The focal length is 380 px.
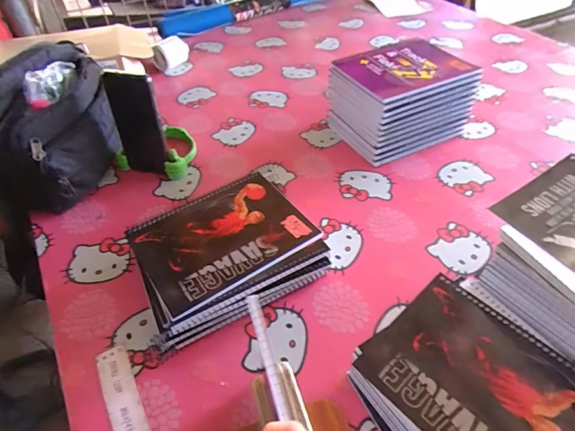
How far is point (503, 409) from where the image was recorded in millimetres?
323

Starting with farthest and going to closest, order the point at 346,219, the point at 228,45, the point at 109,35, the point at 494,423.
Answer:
the point at 228,45
the point at 109,35
the point at 346,219
the point at 494,423

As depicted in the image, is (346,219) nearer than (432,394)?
No

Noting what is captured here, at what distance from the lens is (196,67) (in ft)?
2.959

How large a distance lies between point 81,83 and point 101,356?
385 mm

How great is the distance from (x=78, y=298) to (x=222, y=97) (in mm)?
503

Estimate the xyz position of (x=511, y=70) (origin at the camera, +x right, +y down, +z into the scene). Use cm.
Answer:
(50.7, -32.8, 86.8)

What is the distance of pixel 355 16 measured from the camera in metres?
1.106

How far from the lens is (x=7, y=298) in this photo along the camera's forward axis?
0.712m

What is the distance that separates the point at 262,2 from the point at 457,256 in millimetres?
939

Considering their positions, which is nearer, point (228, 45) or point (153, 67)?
point (153, 67)

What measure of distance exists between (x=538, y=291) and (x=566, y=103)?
586 millimetres

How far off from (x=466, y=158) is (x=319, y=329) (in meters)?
0.405

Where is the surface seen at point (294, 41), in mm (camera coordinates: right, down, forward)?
(19, -461, 1014)

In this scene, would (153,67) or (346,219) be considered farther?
(153,67)

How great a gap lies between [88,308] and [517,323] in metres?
0.479

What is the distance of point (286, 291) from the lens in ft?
1.525

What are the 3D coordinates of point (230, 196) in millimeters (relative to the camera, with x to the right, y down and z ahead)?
(-77, -25, 516)

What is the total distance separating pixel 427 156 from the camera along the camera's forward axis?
64.4 centimetres

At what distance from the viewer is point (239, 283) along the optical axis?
1.392 ft

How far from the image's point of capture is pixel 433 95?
0.603 m

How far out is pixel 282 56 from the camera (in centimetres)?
92.9

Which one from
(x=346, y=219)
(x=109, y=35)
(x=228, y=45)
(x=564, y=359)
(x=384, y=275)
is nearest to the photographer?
(x=564, y=359)
